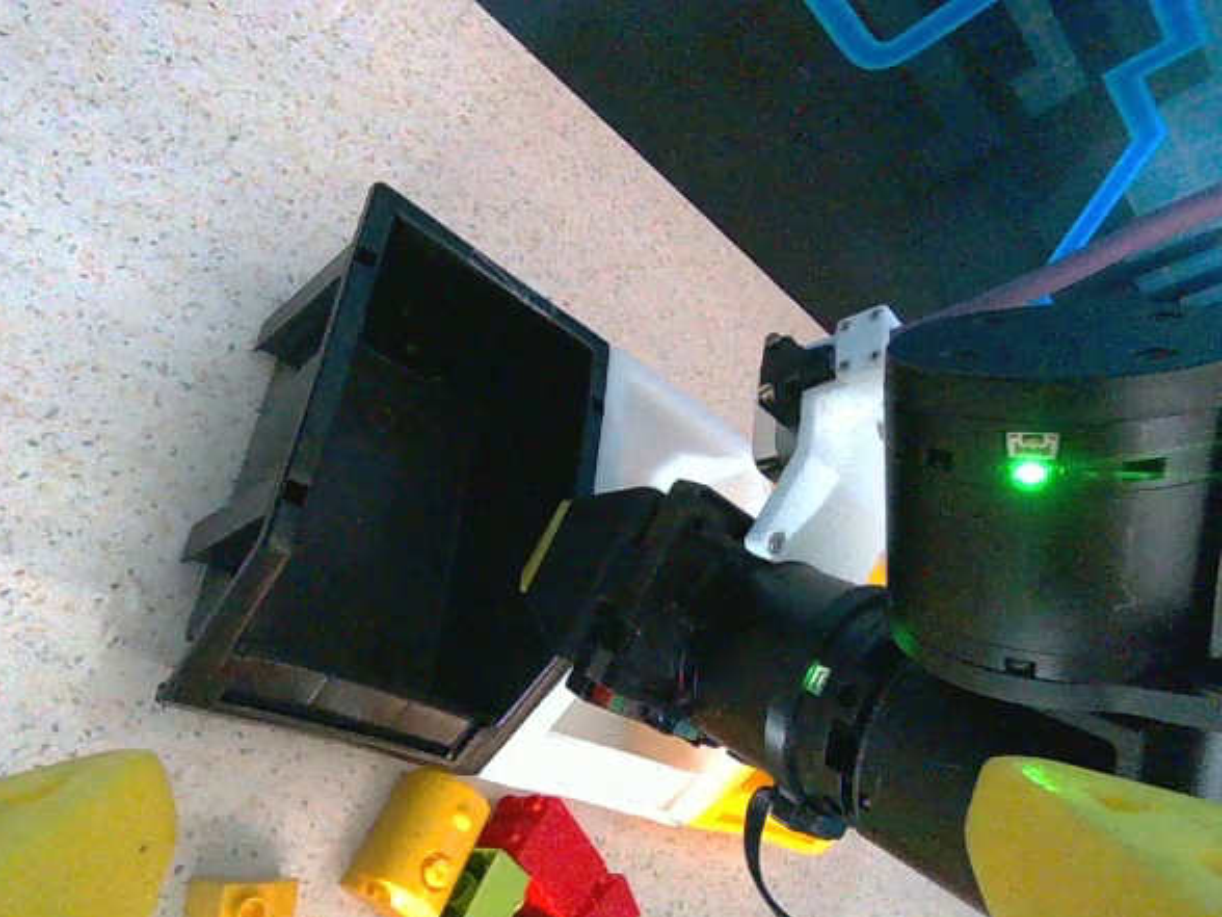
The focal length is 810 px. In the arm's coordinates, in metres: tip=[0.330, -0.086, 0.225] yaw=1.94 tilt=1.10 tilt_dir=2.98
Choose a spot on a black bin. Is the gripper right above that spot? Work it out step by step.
Black bin: pixel (414, 479)
Spot straight below the gripper: (55, 817)
Gap right in the picture: about 0.109 m
Gap up in the picture: about 0.141 m
Picture right, in the arm's axes = (cos(yaw), sin(yaw)) = (cos(1.94), sin(1.94)) = (-0.361, 0.933)
Picture up, in the arm's axes = (-sin(yaw), cos(yaw)) = (-0.933, -0.361)
Move = gap right * picture right + gap up * picture up = 0.109 * (-0.361, 0.933) + 0.141 * (-0.933, -0.361) = (-0.171, 0.051) m
Goal = tip + move = (0.330, -0.086) + (-0.171, 0.051) = (0.159, -0.035) m
Distance to move = sqrt((-0.171)^2 + 0.051^2) = 0.178 m
Lined up (within 0.02 m)? 0.178 >= 0.02, so no
